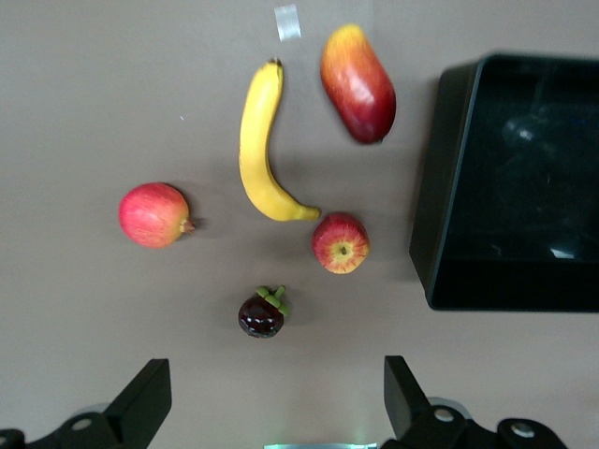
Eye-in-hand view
Input: Is the banana to be moved right or left in the image to line up with the gripper, which stays still?
Output: right
Input: Which way — right or left — should the gripper move to back off from the apple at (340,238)?
Output: left
